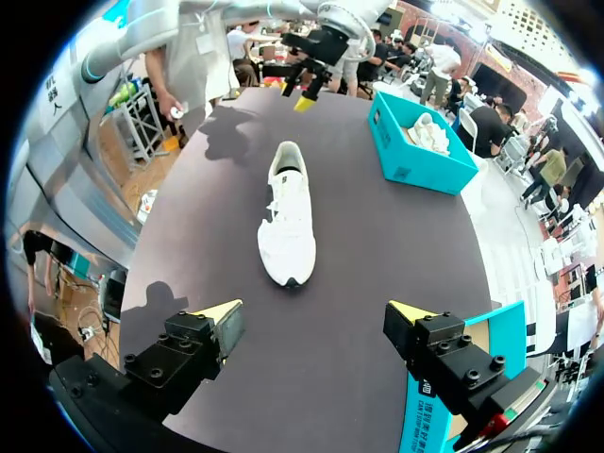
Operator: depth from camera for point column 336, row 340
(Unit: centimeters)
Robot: It's 32.7 cm away.
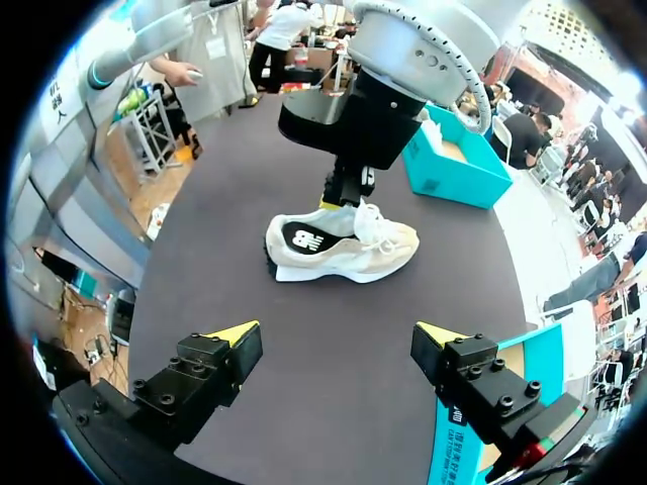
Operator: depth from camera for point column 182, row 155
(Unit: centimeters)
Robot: It's 154.4 cm away.
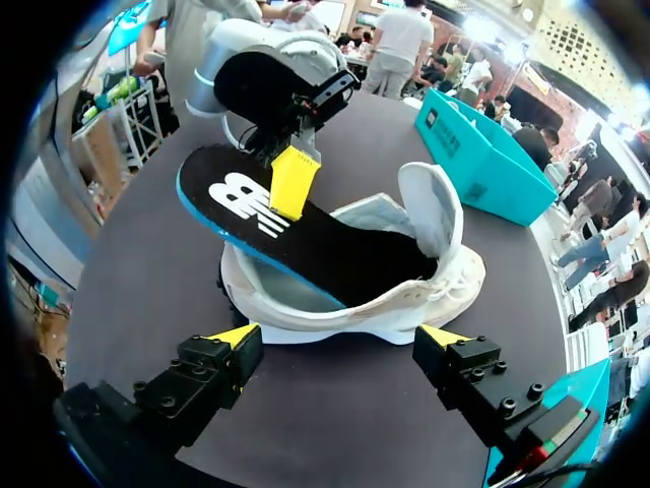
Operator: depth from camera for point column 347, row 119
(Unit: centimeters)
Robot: It's 47.5 cm away.
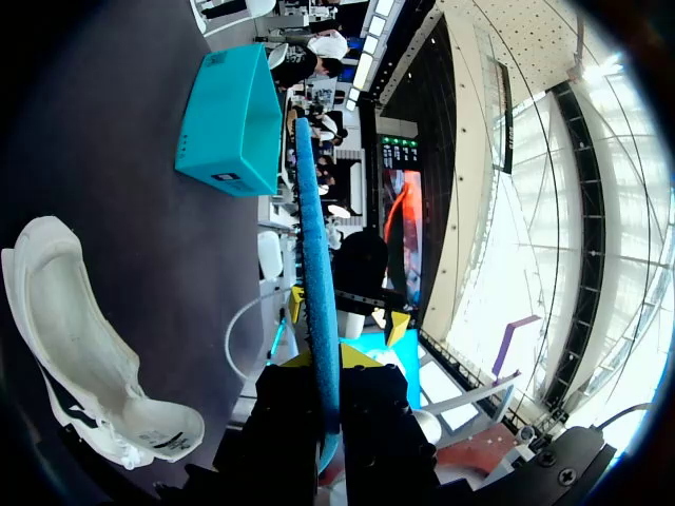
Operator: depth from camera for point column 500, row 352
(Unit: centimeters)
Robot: It's 167.0 cm away.
